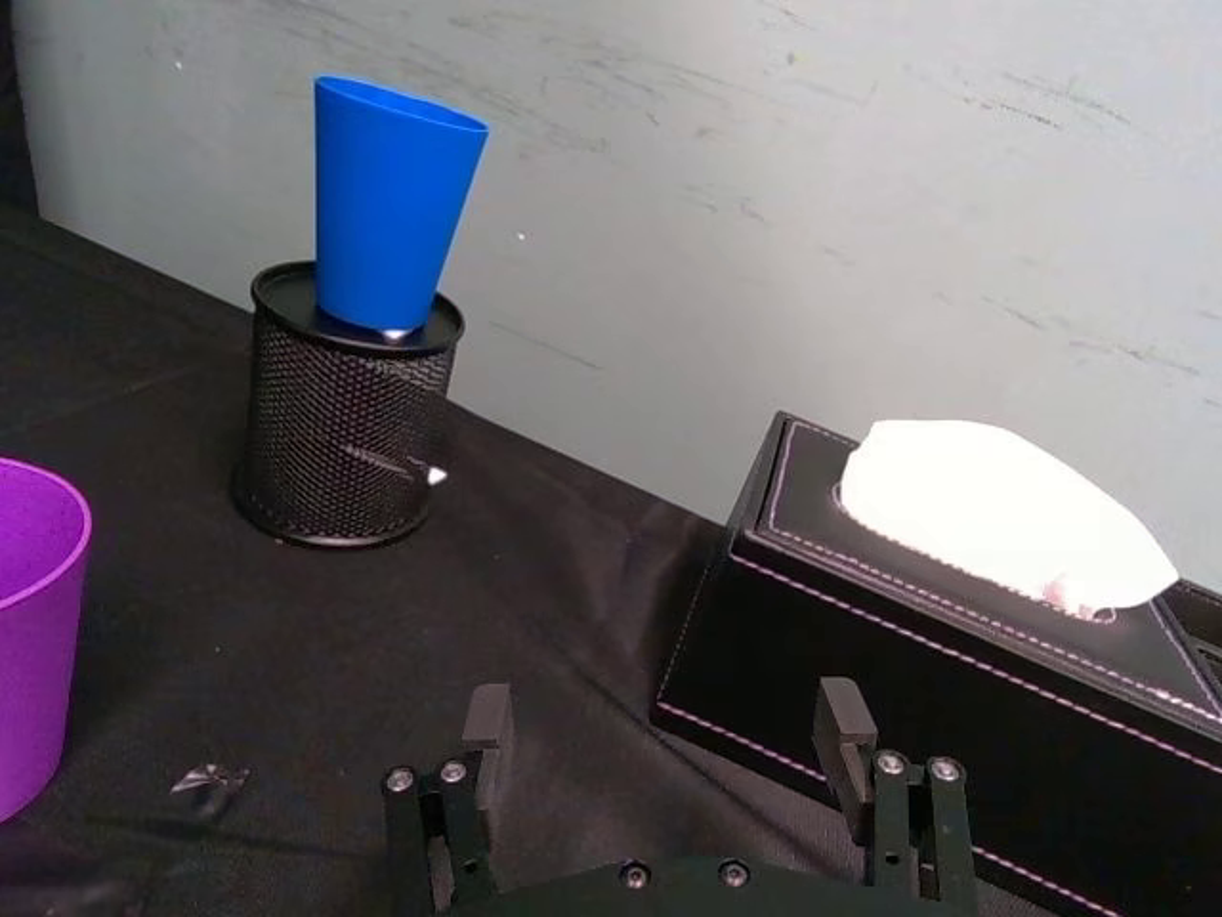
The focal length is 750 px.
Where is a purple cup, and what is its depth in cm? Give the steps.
Location: (44, 511)
Opposite edges: (45, 470), (45, 786)
Apparent size = 786 - 470 = 316 px
Real size ≈ 8.6 cm
Distance = focal length · real size / apparent size = 750 · 8.6 / 316 = 20.4 cm
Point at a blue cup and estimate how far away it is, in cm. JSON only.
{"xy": [396, 161], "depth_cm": 25.7}
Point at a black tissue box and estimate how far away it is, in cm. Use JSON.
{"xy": [1083, 725], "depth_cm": 24.4}
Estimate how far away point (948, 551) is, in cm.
28.1
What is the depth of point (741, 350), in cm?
66.4
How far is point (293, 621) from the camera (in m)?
0.28
